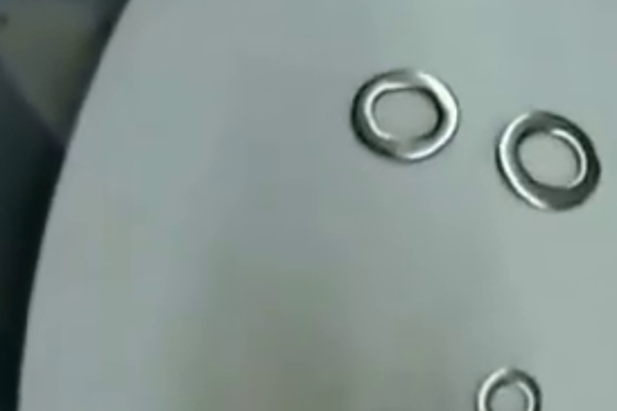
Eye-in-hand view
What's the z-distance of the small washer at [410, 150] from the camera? 5.8 in
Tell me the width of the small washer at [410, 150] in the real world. 1.3 in
